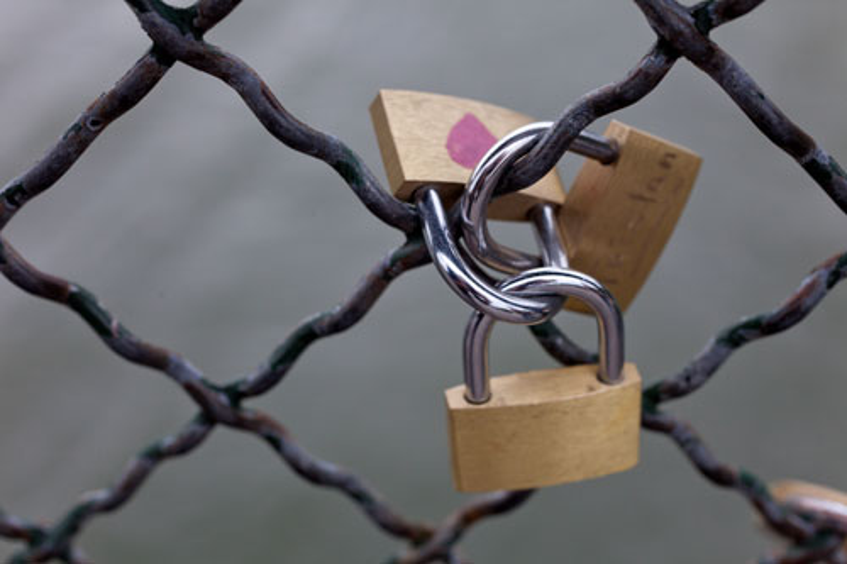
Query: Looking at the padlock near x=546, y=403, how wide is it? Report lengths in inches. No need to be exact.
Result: About 2 inches
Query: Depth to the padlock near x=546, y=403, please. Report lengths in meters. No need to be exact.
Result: About 0.25 meters
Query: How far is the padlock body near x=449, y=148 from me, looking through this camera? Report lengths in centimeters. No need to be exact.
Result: About 24 centimeters
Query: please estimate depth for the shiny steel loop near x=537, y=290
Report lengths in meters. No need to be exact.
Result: About 0.23 meters
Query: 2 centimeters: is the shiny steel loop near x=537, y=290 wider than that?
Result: Yes
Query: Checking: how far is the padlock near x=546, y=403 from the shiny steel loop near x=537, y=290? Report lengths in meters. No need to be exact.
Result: About 0.03 meters
